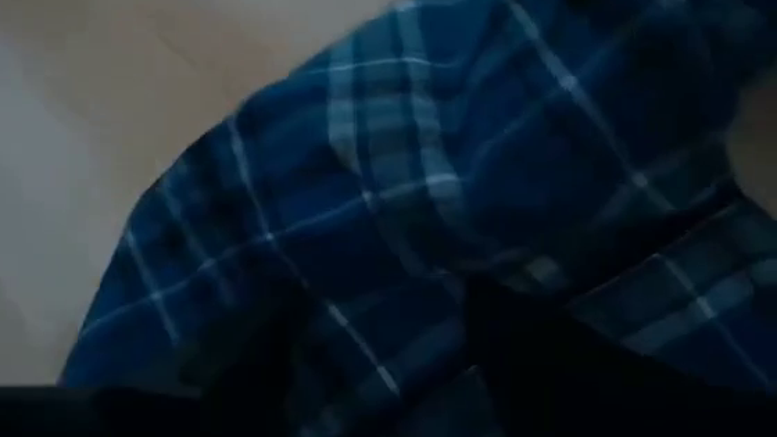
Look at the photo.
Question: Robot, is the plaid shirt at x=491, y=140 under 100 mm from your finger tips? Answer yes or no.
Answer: yes

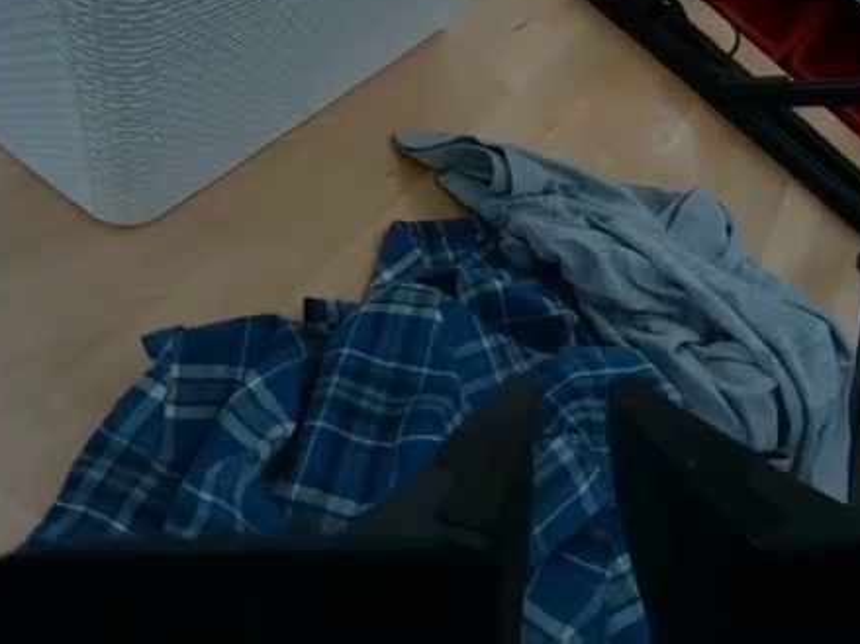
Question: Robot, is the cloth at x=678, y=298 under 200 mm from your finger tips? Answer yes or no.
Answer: no

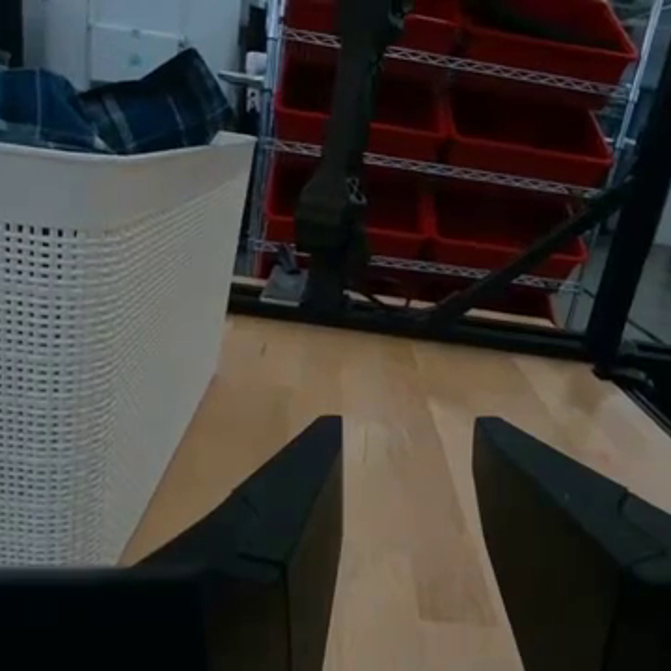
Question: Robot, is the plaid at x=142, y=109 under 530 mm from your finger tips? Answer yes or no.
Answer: yes

